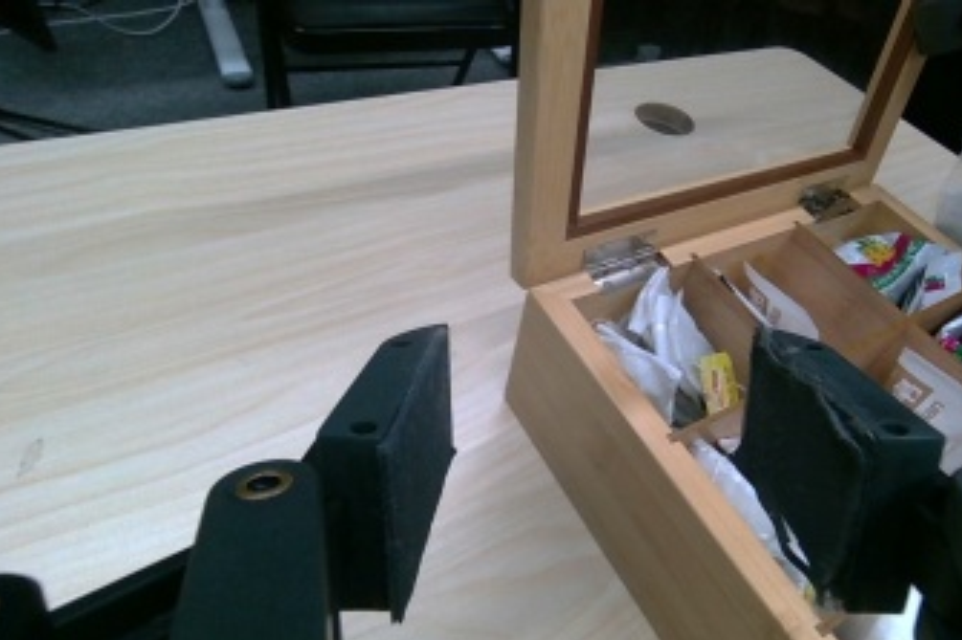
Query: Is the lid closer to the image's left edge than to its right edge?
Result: no
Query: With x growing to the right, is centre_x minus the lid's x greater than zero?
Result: no
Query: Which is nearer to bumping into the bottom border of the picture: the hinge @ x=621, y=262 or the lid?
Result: the hinge
